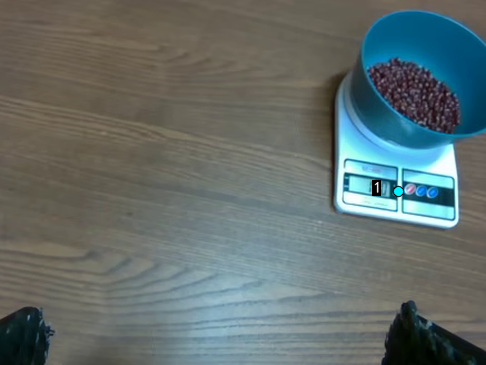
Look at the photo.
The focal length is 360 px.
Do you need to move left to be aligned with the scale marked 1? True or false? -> False
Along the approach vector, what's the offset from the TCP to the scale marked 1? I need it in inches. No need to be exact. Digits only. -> 13
